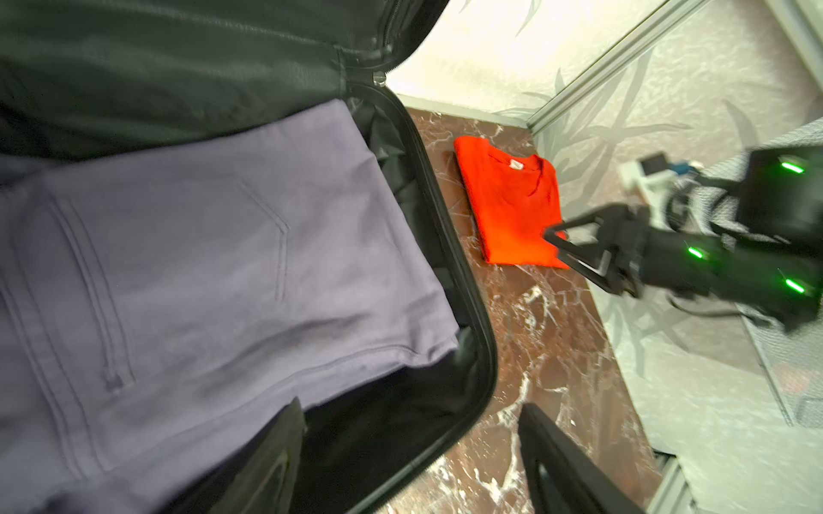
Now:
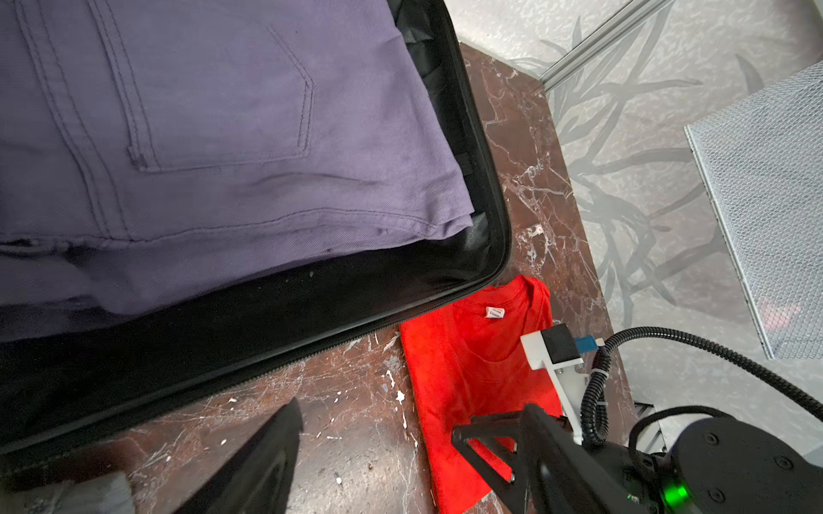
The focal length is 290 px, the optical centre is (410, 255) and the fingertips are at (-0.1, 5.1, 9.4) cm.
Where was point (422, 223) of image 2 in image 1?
[406, 352]
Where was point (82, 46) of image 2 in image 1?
[59, 276]
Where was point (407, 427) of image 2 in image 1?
out of view
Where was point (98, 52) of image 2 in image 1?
[74, 276]
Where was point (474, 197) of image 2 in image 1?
[457, 312]
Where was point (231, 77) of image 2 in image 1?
[205, 250]
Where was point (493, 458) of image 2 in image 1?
out of view
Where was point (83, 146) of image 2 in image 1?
[58, 389]
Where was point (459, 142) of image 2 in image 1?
[438, 253]
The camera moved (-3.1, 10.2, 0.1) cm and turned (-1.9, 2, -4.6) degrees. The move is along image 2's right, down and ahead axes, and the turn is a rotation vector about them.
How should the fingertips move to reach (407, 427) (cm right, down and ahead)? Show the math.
Match in image 1: out of view, so can't triangulate
Depth ≈ 29.2 cm
Right of the camera ≈ -0.2 cm
Down from the camera ≈ 16.2 cm
Offset = (right, down, depth) - fingertips = (-0.2, 16.2, 29.2) - (-0.1, 5.1, 9.4) = (-0.1, 11.1, 19.8) cm
Between the fingers? no
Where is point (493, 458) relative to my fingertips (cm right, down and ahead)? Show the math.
Match in image 1: out of view, so can't triangulate
Depth ≈ 29.2 cm
Right of the camera ≈ 8.4 cm
Down from the camera ≈ 19.2 cm
Offset = (right, down, depth) - fingertips = (8.4, 19.2, 29.2) - (-0.1, 5.1, 9.4) = (8.5, 14.1, 19.8) cm
Between the fingers? no
